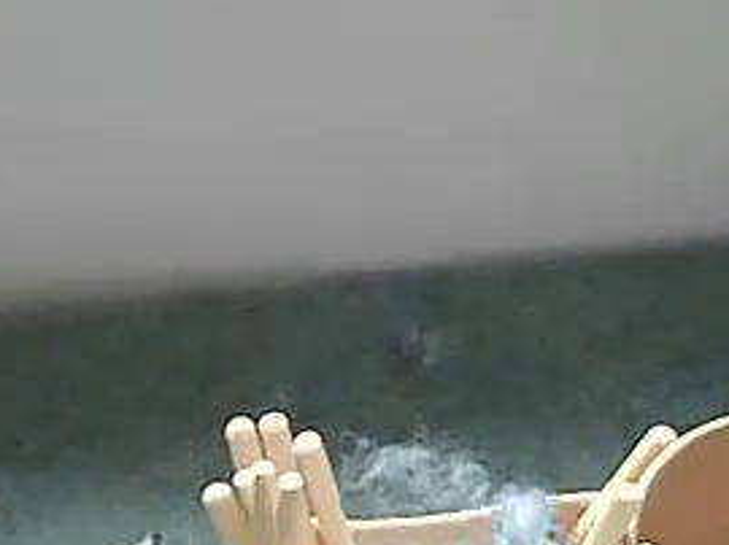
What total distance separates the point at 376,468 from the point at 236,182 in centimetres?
12.1

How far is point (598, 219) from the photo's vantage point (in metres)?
0.53

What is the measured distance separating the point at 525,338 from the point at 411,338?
0.04 m

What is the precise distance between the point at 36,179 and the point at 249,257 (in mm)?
96

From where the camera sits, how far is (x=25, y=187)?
0.45m

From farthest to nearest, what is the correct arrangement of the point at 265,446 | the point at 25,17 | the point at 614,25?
the point at 614,25 > the point at 25,17 > the point at 265,446

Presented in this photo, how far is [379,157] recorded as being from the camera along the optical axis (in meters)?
0.48

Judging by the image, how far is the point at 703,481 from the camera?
0.25 metres

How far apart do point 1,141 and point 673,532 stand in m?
0.28

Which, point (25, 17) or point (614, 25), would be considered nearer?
point (25, 17)

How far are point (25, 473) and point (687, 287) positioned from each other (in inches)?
11.11

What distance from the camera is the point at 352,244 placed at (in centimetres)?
50.7

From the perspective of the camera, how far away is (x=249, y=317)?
1.626ft

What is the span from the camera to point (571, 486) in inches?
17.73

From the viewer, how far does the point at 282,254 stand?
503mm

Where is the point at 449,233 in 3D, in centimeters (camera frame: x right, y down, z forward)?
(3.5, -1.6, 51.5)

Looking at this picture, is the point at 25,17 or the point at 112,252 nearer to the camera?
the point at 25,17

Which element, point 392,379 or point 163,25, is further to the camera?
point 392,379

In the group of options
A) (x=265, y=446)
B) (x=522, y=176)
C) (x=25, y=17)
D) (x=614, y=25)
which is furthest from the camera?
(x=522, y=176)

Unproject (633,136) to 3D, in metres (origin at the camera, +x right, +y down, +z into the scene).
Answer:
(0.103, -0.052, 0.497)

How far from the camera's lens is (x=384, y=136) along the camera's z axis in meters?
0.47

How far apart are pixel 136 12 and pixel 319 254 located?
0.14 metres

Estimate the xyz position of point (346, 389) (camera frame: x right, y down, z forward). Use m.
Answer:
(-0.007, 0.046, 0.473)
